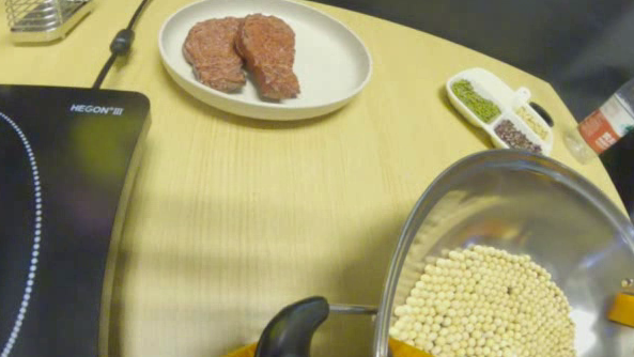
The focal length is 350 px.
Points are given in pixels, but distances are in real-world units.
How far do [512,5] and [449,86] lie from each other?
332 millimetres

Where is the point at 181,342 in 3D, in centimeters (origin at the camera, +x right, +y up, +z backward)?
(-7.9, -10.6, -16.4)

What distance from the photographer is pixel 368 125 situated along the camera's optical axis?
12.77 inches

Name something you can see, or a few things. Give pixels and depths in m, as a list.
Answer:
- white plate (330, 70): 0.350 m
- steel pot (555, 213): 0.232 m

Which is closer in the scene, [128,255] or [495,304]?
[128,255]

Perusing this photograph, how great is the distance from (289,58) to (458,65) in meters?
0.32

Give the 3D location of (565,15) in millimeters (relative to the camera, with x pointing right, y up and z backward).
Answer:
(510, 391, -488)

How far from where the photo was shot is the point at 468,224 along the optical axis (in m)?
0.23

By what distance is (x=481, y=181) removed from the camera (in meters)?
0.20

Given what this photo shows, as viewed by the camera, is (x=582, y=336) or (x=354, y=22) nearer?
(x=582, y=336)

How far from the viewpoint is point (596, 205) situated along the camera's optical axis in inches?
8.43

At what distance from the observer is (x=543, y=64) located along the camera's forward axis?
60.9 centimetres

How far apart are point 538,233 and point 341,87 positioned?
0.793ft

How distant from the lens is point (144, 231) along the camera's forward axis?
0.20 meters

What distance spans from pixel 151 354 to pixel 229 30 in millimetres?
343

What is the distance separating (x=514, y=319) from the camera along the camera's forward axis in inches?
8.11

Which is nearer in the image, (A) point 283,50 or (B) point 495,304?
(B) point 495,304

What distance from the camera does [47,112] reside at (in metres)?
0.17
